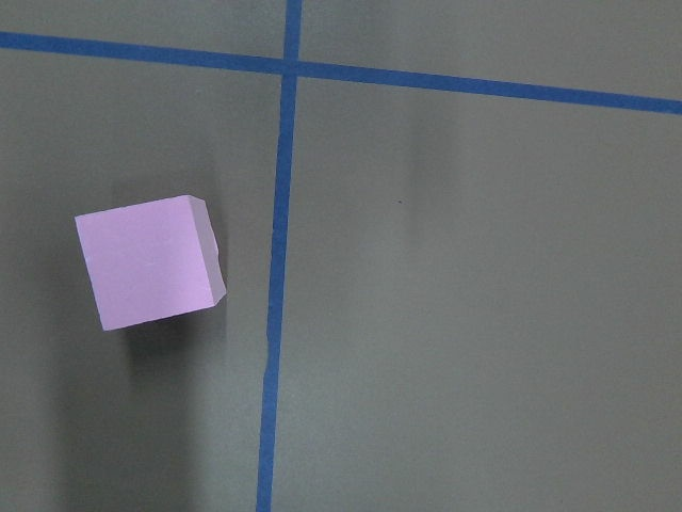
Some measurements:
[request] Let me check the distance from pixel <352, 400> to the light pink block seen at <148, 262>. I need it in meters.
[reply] Approximately 0.170m.
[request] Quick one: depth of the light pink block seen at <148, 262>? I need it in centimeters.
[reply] Approximately 26.4cm.
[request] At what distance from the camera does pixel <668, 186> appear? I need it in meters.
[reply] It's 0.369m away.
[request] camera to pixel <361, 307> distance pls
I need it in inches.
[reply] That's 13.6in.
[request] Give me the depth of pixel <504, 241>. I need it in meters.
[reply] Estimated at 0.355m.
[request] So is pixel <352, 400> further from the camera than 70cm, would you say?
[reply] no
